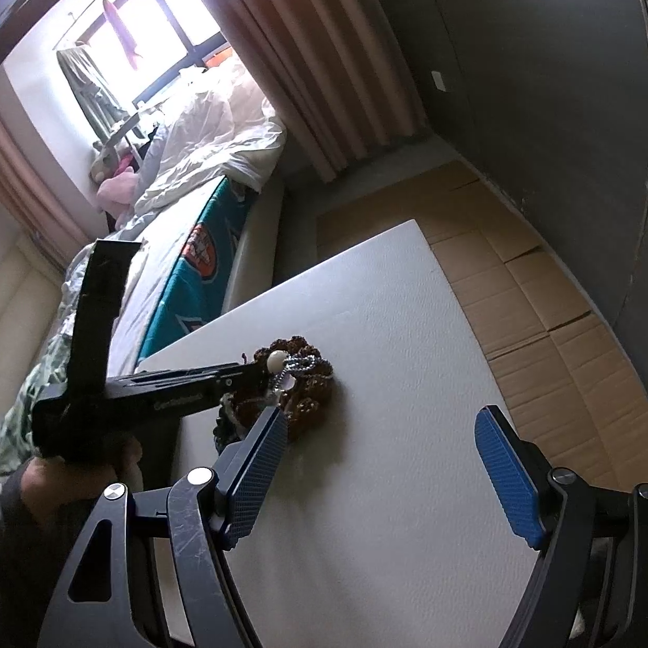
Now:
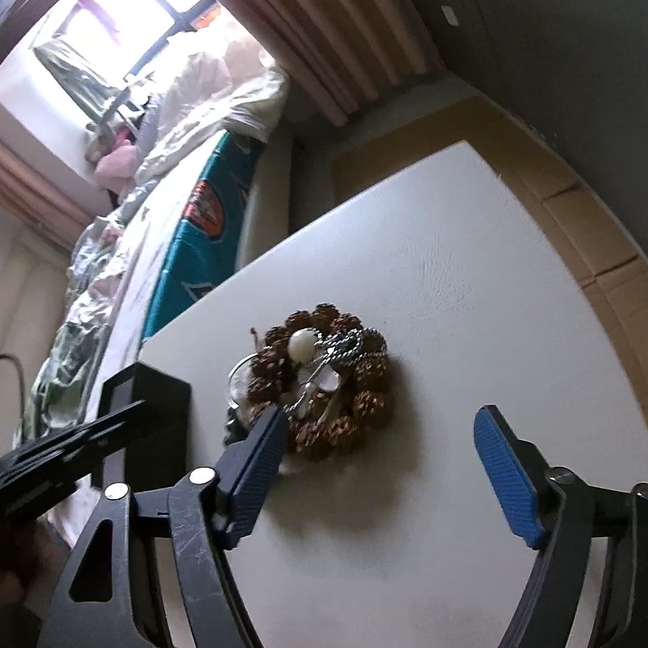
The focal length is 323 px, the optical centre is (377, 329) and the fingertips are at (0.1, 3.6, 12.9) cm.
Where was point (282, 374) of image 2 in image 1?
[262, 382]
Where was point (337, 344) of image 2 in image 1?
[297, 359]
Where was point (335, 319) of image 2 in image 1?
[302, 348]
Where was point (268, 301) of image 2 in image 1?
[253, 337]
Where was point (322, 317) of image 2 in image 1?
[294, 346]
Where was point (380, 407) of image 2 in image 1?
[315, 409]
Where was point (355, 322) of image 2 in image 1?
[315, 352]
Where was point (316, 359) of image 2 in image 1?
[283, 371]
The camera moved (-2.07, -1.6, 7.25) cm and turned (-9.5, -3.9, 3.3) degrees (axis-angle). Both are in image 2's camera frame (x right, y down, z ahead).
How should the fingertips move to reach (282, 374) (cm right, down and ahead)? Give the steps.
Match in image 1: (262, 382)
Lens distortion: too large to triangulate
Estimated depth ≈ 17.3 cm
Right of the camera ≈ -5.3 cm
Down from the camera ≈ 2.5 cm
From the fingertips = (right, down, depth) - fingertips = (-5.3, 2.5, 17.3) - (0.1, 3.6, 12.9) = (-5.4, -1.1, 4.4) cm
Between the fingers? no
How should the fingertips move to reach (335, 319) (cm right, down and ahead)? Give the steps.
Match in image 1: (302, 348)
Lens distortion: too large to triangulate
Estimated depth ≈ 17.9 cm
Right of the camera = (x - centre x) * depth / focal length = (335 - 377) * 17.9 / 323 = -2.3 cm
Down from the camera = (y - centre y) * depth / focal length = (319 - 329) * 17.9 / 323 = -0.6 cm
From the fingertips = (right, down, depth) - fingertips = (-2.3, -0.6, 17.9) - (0.1, 3.6, 12.9) = (-2.4, -4.2, 5.0) cm
Between the fingers? no
